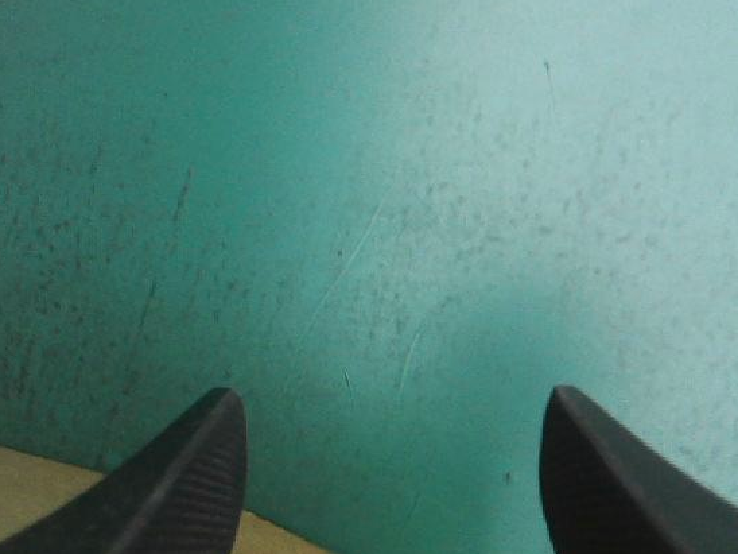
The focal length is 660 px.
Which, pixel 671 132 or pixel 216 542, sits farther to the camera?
pixel 671 132

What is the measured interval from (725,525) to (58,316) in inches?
11.73

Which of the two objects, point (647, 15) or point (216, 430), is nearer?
point (216, 430)

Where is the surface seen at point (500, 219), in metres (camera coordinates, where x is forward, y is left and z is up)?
(0.271, -0.054, 0.024)

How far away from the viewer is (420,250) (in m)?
0.28

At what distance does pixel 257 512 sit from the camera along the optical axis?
288 mm

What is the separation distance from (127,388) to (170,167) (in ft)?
0.33

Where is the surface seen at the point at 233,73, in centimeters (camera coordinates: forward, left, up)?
(29.9, 6.1, 9.1)

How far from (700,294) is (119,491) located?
0.760ft

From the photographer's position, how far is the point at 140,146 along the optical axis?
1.005 ft

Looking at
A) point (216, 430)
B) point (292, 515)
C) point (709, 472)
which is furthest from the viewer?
point (292, 515)

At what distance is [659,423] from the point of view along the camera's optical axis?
255mm

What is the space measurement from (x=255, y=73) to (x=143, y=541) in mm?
252

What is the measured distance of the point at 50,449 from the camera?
12.18 inches

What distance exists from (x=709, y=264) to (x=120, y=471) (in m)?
0.23

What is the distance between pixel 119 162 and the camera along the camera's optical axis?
308 mm

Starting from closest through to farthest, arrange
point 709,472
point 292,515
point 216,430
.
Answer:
1. point 216,430
2. point 709,472
3. point 292,515

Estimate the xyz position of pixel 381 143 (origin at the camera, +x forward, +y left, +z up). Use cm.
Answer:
(28.3, -0.5, 5.7)

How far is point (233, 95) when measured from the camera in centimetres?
29.8

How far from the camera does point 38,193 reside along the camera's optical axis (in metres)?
0.32

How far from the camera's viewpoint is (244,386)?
0.957 ft

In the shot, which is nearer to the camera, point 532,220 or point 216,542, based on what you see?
point 216,542

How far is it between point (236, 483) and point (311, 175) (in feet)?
0.62
